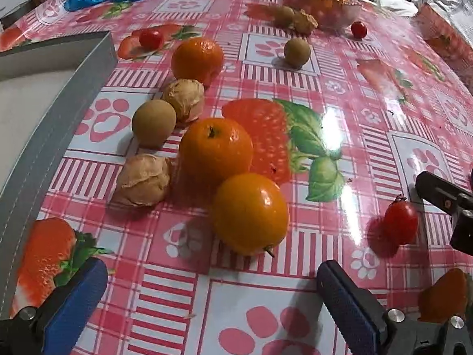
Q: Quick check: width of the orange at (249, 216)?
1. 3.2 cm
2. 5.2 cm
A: 1
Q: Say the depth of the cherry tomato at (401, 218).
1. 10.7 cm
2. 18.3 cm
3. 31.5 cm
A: 1
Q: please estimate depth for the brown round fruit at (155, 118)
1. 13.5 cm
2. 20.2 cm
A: 1
